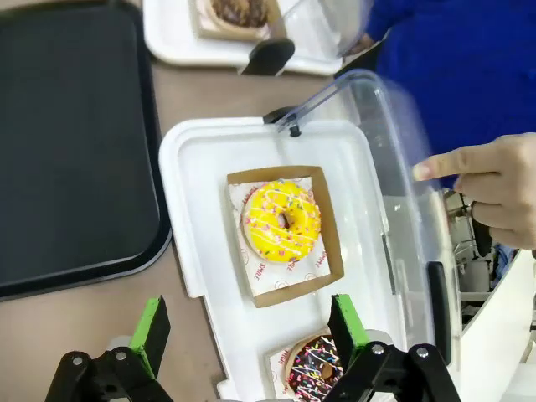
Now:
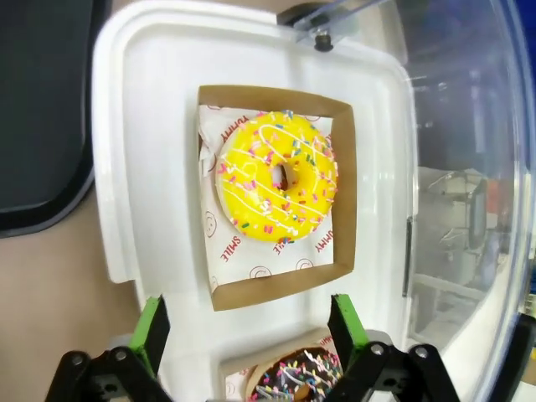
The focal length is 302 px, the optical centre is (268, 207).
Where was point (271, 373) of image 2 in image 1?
[301, 355]
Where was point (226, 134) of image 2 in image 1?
[245, 200]
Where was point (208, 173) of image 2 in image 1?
[238, 225]
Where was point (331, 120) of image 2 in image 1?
[310, 178]
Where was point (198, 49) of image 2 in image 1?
[219, 149]
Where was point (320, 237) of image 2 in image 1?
[317, 257]
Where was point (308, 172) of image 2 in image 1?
[300, 214]
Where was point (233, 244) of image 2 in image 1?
[260, 269]
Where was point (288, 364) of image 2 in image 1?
[311, 347]
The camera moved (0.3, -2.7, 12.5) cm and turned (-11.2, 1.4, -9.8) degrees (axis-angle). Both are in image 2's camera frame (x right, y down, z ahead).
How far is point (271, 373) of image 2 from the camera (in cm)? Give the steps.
In image 1: (301, 355)
Lens distortion: too large to triangulate
Estimated depth: about 22.0 cm
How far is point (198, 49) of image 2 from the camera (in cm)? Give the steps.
In image 1: (219, 149)
Lens distortion: too large to triangulate
Estimated depth: about 19.0 cm
